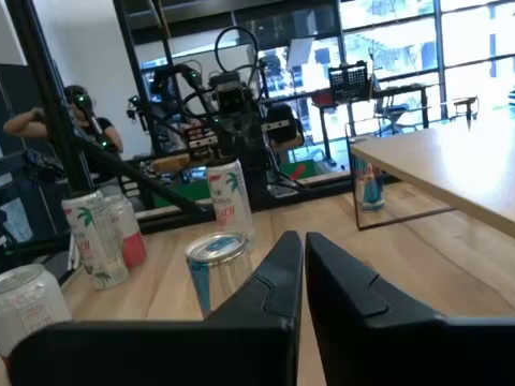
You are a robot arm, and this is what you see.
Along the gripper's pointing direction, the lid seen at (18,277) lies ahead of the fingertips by 18.6 cm.
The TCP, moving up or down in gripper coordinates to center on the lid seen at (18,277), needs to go 13.7 cm down.
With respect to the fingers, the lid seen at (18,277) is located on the left.
